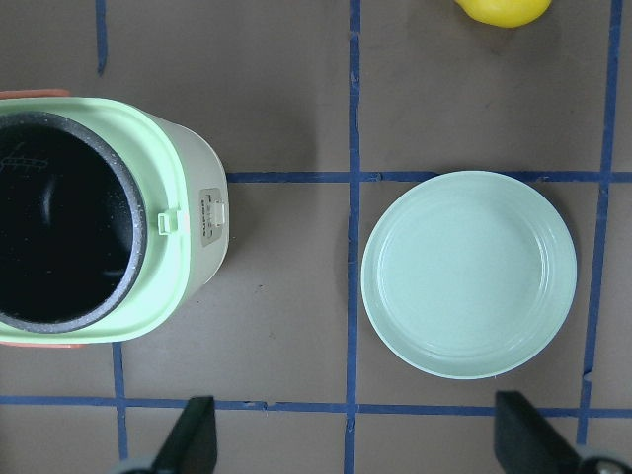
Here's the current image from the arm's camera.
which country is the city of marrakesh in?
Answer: morocco
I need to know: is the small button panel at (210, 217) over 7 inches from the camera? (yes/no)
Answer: yes
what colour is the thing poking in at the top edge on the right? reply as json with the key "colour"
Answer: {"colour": "yellow"}
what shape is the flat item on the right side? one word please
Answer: round
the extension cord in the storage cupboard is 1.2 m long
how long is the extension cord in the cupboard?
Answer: 1.2 m
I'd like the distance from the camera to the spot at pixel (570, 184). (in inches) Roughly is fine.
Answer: 17 inches
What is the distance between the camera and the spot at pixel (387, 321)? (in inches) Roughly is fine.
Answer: 18 inches
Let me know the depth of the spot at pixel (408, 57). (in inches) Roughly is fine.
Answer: 17 inches
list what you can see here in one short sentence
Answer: there's an open rice cooker with a dark pot, a pale plate, part of a yellow object, blue lines on a grey surface and dark gripper fingers.
